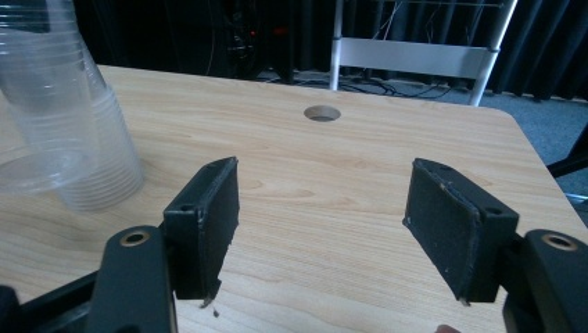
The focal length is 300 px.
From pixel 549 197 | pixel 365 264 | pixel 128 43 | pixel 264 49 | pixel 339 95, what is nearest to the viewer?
pixel 365 264

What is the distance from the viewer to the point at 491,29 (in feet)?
5.632

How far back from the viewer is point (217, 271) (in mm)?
81

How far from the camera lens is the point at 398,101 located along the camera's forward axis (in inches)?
17.31

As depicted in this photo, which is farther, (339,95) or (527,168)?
(339,95)

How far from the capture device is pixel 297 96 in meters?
0.457

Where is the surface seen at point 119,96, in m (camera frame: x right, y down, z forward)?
(-0.266, -0.109, 0.461)

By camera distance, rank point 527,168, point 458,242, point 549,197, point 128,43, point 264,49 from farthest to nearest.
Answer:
point 264,49 > point 128,43 > point 527,168 > point 549,197 > point 458,242

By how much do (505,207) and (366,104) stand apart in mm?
378

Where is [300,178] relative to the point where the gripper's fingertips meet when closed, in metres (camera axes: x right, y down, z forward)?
(-0.002, 0.003, 0.185)

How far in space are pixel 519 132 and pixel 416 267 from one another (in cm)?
26.7

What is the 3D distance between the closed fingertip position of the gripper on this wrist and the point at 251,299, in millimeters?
119

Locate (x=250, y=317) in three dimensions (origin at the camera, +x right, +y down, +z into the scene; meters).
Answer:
(-0.026, 0.093, 0.186)

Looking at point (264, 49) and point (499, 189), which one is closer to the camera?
point (499, 189)

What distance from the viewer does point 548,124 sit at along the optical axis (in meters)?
1.595

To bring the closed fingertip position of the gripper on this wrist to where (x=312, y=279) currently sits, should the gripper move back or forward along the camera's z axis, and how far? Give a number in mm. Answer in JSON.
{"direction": "forward", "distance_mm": 94}

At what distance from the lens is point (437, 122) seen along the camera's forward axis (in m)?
0.386

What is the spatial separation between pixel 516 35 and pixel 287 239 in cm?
215.2

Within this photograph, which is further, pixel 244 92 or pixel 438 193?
pixel 244 92

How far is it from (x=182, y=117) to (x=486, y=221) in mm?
396

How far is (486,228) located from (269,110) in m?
0.371

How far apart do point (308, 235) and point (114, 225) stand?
0.524ft

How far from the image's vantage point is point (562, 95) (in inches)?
70.66

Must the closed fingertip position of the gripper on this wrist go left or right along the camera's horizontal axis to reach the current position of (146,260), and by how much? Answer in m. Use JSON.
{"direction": "left", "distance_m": 0.039}

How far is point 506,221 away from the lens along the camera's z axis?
67mm

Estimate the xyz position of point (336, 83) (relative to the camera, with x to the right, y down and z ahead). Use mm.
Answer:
(248, -474, 1717)

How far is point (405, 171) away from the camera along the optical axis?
304 millimetres
